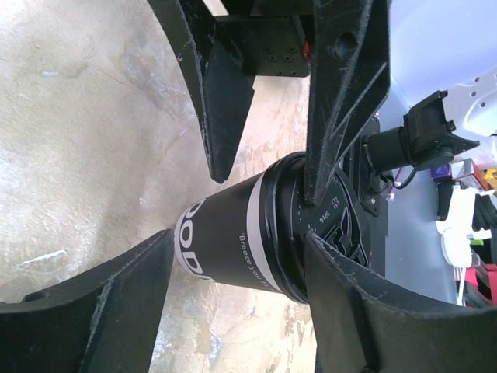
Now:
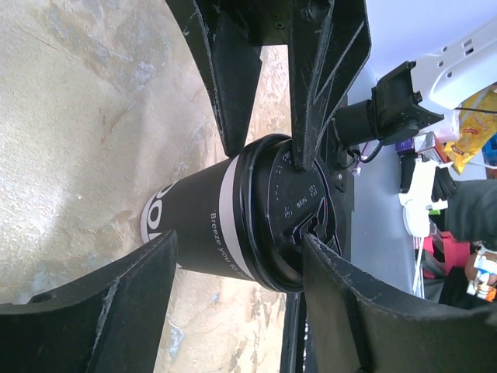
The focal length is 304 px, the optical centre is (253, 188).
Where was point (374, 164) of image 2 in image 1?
[409, 191]
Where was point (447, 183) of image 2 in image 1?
[489, 212]
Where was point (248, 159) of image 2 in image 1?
moved
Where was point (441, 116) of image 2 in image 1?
[476, 143]
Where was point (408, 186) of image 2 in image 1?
[445, 214]
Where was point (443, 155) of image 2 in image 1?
[483, 182]
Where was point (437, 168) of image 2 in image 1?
[477, 195]
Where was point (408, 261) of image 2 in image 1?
[449, 293]
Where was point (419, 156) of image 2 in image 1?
[457, 183]
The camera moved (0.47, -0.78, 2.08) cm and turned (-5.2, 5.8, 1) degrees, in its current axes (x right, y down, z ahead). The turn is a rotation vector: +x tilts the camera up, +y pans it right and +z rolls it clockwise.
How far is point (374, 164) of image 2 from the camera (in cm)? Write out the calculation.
In image 1: (409, 191)
Lens distortion: small
Corrected for the turn = (409, 191) rotated by (5.2, -5.8, -1) degrees = (372, 161)
Parallax in y = 161 - 164 = -3 px, too small to triangulate
Depth ≈ 63.6 cm
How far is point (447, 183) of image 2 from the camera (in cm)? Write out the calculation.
In image 1: (489, 212)
Lens distortion: small
Corrected for the turn = (489, 212) rotated by (5.2, -5.8, -1) degrees = (443, 180)
Parallax in x = 443 - 447 = -4 px, too small to triangulate
Depth ≈ 77.0 cm
